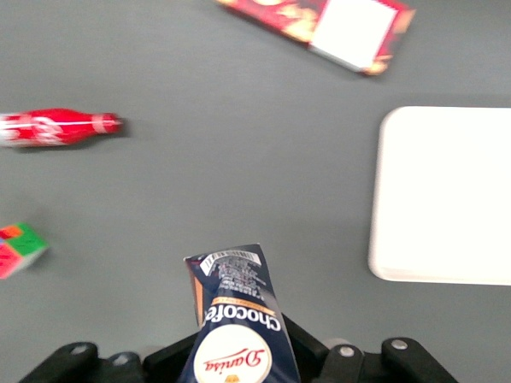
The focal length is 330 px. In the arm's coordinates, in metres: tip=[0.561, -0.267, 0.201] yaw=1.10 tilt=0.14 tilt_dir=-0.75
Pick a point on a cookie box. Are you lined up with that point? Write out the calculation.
Cookie box: at (236, 341)
Spot straight below the gripper: (272, 189)
Error right in the picture ≈ 0.003 m
Error up in the picture ≈ 0.036 m (measured parallel to the ground, though from here the point appears below the landing spot)
Picture right, in the arm's axes = (cos(yaw), sin(yaw)) = (cos(1.10), sin(1.10)) = (0.454, 0.891)
Picture up, in the arm's axes = (-sin(yaw), cos(yaw)) = (-0.891, 0.454)
Move = error right × picture right + error up × picture up = 0.003 × (0.454, 0.891) + 0.036 × (-0.891, 0.454) = (-0.031, 0.019) m
New position = tip + move = (0.561, -0.267) + (-0.031, 0.019) = (0.530, -0.248) m
Distance to move = √((-0.031)² + 0.019²) = 0.036 m
Lined up (within 0.02 m)? 0.036 ≥ 0.02, so no
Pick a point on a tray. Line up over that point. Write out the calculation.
Tray: at (471, 197)
Spot straight below the gripper: (272, 189)
Error right in the picture ≈ 0.250 m
Error up in the picture ≈ -0.012 m
Picture right, in the arm's axes = (cos(yaw), sin(yaw)) = (cos(1.10), sin(1.10)) = (0.454, 0.891)
Picture up, in the arm's axes = (-sin(yaw), cos(yaw)) = (-0.891, 0.454)
Move = error right × picture right + error up × picture up = 0.250 × (0.454, 0.891) + (-0.012) × (-0.891, 0.454) = (0.124, 0.217) m
New position = tip + move = (0.561, -0.267) + (0.124, 0.217) = (0.685, -0.050) m
Distance to move = √(0.124² + 0.217²) = 0.250 m
Lined up before moving (within 0.02 m)? 0.250 ≥ 0.02, so no
